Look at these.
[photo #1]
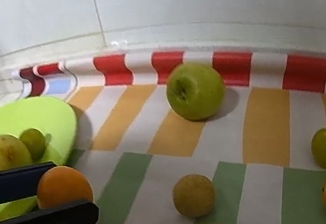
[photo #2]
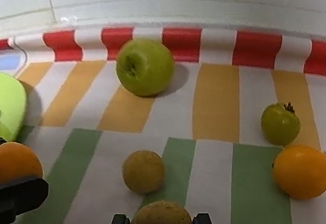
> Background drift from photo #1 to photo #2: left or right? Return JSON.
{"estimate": "left"}
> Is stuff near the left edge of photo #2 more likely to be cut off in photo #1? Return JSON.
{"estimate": "no"}
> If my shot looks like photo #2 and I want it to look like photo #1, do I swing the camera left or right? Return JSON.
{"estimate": "left"}
